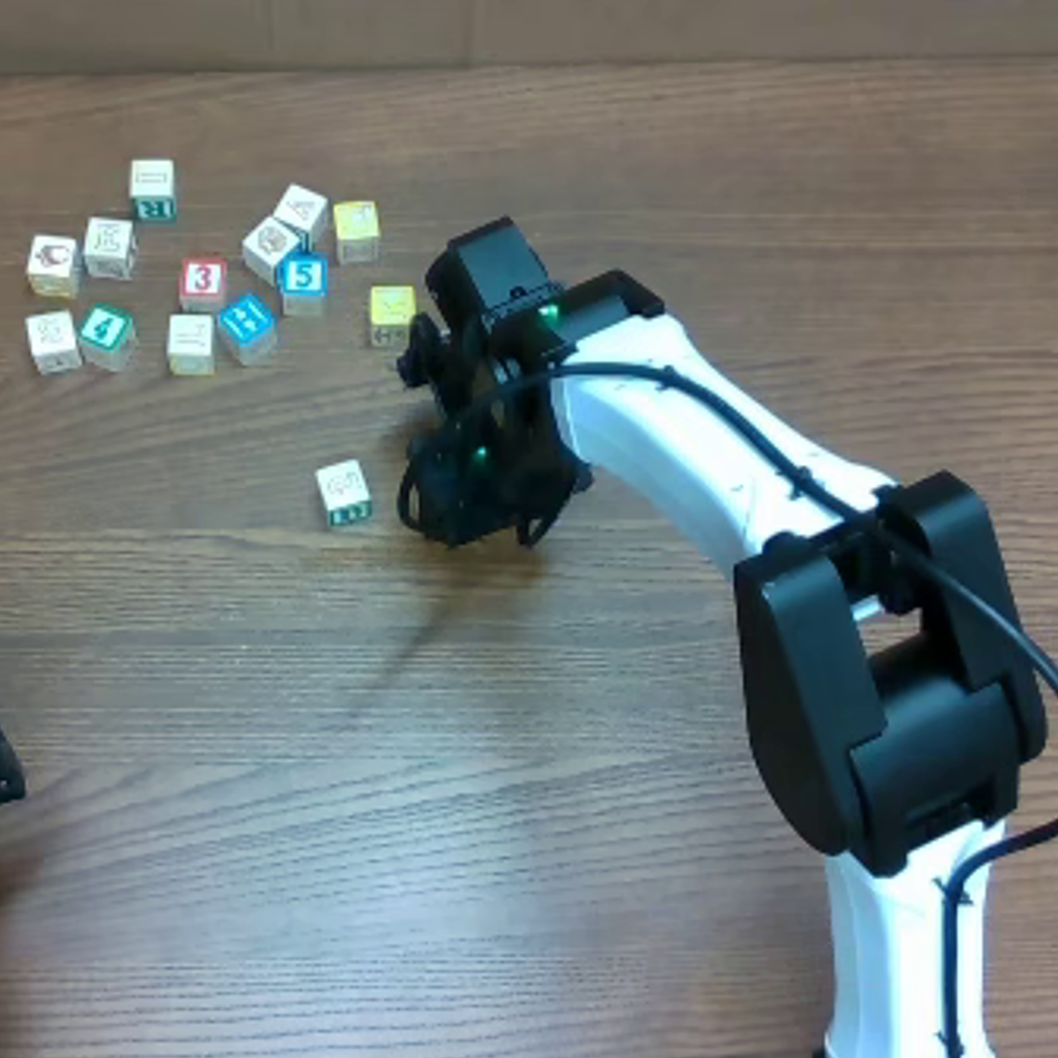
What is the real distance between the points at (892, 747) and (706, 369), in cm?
18.7
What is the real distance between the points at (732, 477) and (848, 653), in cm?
8.9
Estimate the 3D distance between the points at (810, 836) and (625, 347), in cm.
23.0
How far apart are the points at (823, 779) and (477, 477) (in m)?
0.346
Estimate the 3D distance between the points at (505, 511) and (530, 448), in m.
0.081
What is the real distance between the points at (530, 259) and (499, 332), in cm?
7.3
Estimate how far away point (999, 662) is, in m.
0.528
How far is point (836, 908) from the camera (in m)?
0.625
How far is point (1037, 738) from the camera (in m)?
0.538
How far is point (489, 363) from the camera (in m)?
0.695
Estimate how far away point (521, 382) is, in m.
0.690
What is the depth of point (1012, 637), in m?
0.527
